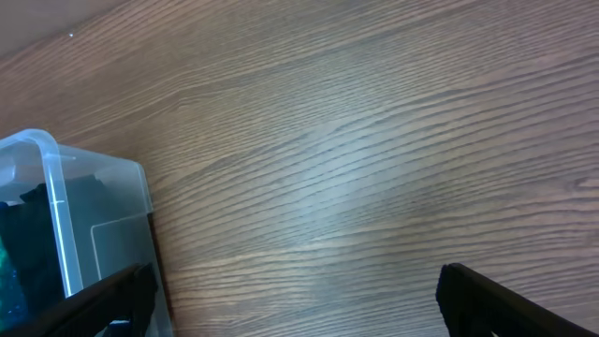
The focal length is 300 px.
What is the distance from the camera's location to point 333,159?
34.5 centimetres

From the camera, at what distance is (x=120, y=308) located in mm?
77

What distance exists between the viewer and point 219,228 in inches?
14.65

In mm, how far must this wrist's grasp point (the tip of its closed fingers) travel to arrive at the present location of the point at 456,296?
46

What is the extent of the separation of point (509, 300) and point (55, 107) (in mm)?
563

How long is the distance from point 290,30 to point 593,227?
0.37 metres

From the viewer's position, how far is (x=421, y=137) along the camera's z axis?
32.4 centimetres

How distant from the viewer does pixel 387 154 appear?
1.088 ft

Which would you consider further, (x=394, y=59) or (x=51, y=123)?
(x=51, y=123)

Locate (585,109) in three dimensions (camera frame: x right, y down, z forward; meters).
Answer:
(0.280, -0.056, 0.292)

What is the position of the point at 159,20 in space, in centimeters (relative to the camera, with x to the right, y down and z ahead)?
(-18.6, -20.0, 40.9)

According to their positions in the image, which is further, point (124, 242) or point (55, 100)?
point (55, 100)

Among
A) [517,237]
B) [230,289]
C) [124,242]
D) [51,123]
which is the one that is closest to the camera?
[517,237]

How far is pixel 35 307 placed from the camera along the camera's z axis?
0.33 metres

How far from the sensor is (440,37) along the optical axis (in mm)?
326

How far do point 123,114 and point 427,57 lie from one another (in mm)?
392

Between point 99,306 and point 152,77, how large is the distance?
0.40 metres

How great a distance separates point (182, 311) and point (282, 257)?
0.15m

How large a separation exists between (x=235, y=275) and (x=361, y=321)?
153mm

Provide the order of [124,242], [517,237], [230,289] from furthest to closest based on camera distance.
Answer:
1. [230,289]
2. [124,242]
3. [517,237]

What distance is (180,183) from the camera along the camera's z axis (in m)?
0.39

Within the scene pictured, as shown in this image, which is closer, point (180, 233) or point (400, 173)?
point (400, 173)

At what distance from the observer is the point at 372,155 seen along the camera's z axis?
335 millimetres

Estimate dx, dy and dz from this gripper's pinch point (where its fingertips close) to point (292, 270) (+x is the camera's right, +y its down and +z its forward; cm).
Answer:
(-0.5, 8.3, 25.4)

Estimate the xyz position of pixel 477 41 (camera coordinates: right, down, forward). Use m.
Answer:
(0.191, -0.132, 0.317)

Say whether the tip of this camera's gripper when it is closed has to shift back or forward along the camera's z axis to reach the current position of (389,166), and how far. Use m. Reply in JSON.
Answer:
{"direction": "forward", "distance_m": 0.236}

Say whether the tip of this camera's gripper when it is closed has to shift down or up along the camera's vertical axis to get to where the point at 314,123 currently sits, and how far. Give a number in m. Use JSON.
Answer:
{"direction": "up", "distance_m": 0.086}
